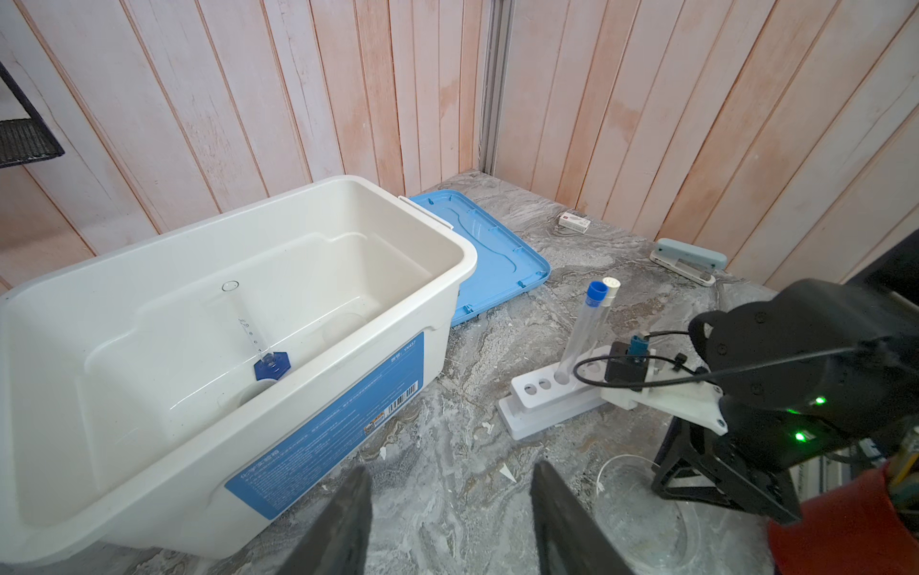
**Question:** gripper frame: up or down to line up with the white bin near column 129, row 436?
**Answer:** down

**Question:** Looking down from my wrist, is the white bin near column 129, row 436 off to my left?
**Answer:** yes

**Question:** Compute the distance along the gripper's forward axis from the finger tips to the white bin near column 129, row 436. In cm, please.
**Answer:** roughly 14 cm

